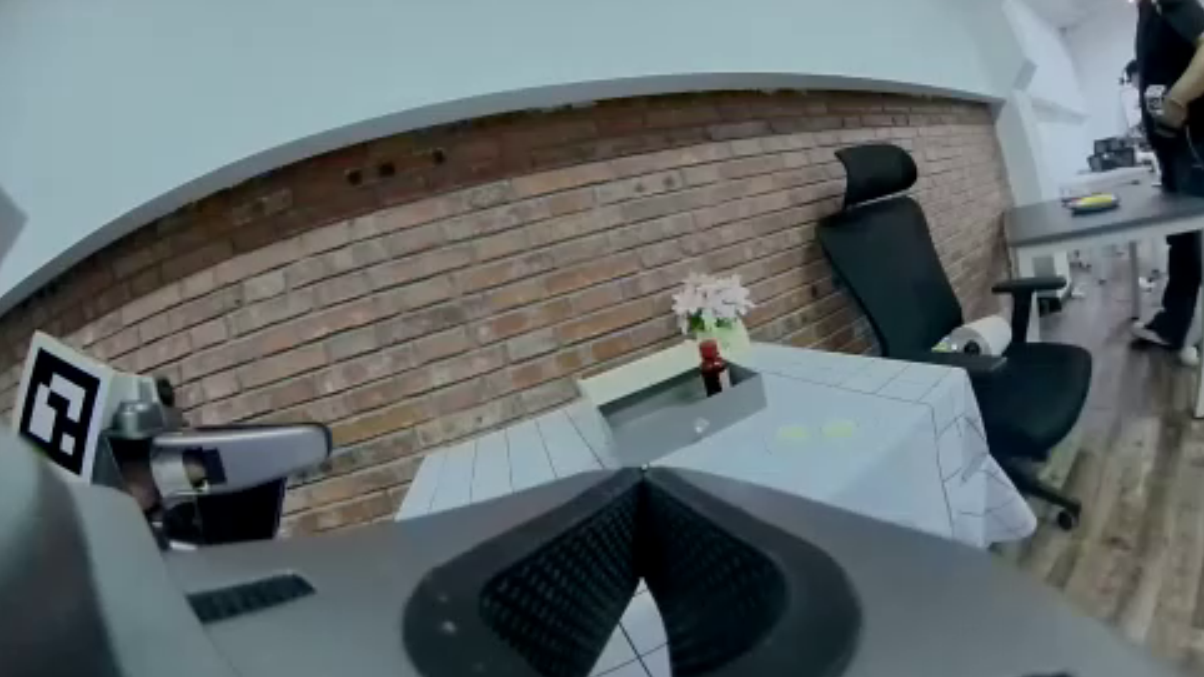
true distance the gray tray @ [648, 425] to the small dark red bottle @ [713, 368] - 16 cm
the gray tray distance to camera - 49 cm
